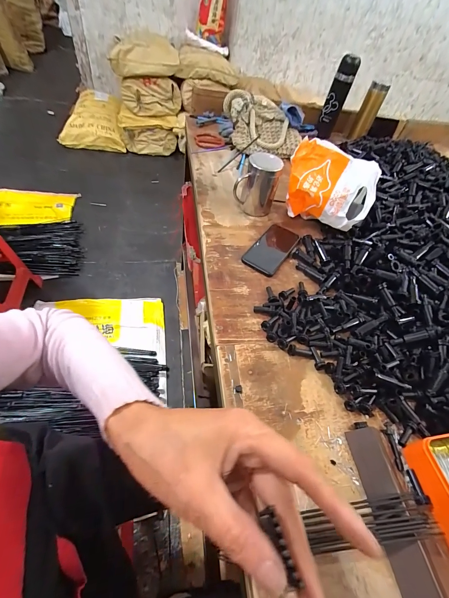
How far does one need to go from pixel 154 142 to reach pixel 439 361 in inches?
86.41

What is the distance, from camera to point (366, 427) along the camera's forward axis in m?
0.385

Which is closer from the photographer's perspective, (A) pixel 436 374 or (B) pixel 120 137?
(A) pixel 436 374

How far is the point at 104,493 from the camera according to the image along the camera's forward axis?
432mm

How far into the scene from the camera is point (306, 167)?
0.613 metres

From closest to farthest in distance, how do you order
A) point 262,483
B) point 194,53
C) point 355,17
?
point 262,483, point 194,53, point 355,17

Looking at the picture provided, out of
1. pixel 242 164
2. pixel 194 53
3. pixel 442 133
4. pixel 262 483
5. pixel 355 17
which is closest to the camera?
pixel 262 483

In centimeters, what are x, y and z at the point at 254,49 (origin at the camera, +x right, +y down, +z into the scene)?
(21.3, -177.8, 198.0)

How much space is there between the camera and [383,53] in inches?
80.00

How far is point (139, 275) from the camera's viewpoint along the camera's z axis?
4.726 feet

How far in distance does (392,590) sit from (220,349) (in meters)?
0.334

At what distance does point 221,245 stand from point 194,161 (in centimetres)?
34.9

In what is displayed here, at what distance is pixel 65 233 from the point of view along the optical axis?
1452 millimetres

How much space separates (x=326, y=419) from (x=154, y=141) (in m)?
2.195

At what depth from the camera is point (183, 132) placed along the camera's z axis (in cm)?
203.3

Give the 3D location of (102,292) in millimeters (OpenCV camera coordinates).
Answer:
(-596, -34, 1364)

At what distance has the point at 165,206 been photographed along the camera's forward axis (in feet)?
5.594

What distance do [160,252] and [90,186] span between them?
2.105ft

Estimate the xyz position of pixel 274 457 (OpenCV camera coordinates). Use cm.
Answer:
(3.0, 9.3, 16.4)

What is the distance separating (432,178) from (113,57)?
1947 millimetres

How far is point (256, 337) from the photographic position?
0.474 metres

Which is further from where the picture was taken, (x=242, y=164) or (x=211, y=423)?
(x=242, y=164)

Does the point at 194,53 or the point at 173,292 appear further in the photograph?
the point at 194,53
